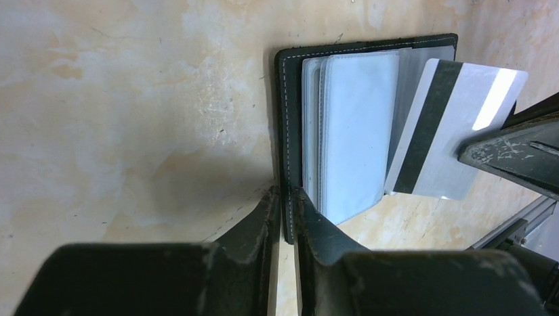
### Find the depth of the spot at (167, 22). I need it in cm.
10.2

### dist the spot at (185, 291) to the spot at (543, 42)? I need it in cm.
42.8

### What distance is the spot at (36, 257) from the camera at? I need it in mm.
100

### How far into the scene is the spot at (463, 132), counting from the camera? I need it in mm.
166

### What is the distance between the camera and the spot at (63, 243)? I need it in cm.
10.4

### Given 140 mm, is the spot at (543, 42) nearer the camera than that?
no

